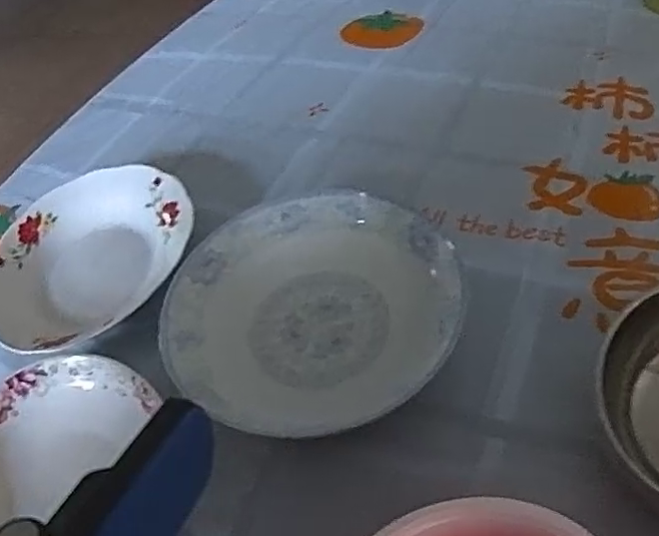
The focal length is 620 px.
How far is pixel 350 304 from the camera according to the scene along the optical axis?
365 mm

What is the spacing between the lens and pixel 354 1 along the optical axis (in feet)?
2.250

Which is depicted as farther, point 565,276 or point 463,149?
point 463,149

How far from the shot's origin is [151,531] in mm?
93

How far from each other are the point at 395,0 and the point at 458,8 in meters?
0.082

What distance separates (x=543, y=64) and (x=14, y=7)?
4.556 m

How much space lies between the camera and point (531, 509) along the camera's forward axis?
21.6 cm

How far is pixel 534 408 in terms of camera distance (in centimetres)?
29.9

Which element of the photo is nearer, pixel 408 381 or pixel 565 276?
pixel 408 381

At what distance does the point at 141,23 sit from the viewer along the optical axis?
2970 mm

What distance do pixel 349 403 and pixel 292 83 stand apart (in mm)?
355

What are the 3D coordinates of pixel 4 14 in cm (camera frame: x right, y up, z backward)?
(-248.7, 175.0, -378.6)

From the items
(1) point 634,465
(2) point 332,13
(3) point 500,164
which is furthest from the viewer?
(2) point 332,13

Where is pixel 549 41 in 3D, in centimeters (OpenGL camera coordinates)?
(21.3, 22.6, -55.2)

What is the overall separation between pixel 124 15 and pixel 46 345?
3262mm

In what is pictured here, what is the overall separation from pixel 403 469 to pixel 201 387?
115 millimetres

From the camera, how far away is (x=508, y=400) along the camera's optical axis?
30.6 centimetres

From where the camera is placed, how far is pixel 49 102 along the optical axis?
253.4 cm

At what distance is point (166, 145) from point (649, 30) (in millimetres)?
499

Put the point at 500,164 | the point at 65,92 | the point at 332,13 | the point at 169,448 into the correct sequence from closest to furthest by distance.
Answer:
the point at 169,448, the point at 500,164, the point at 332,13, the point at 65,92

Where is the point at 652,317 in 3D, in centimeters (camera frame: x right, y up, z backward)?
(15.2, -2.5, -26.2)

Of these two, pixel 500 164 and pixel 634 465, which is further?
pixel 500 164

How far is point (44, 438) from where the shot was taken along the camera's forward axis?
0.340 metres
